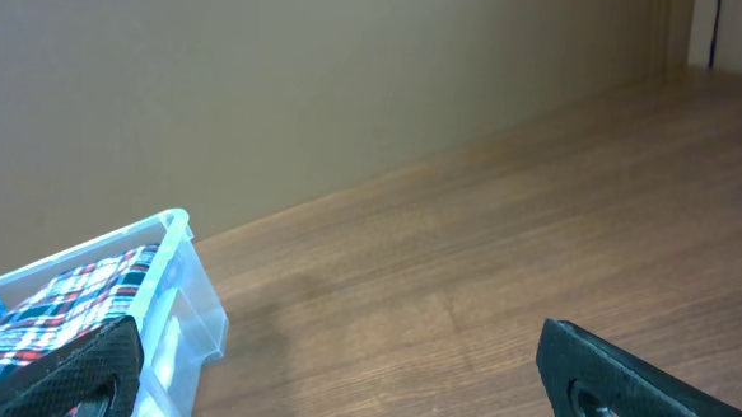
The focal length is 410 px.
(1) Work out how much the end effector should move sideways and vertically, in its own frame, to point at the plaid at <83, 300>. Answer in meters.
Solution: 0.222 m to the left, 0.156 m down
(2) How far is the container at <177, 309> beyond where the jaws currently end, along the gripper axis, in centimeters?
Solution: 20.2 cm
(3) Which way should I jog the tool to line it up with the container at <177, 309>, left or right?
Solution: Left
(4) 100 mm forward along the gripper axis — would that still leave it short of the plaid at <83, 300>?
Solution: Yes
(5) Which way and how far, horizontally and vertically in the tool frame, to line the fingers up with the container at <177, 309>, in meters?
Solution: 0.148 m to the left, 0.169 m down
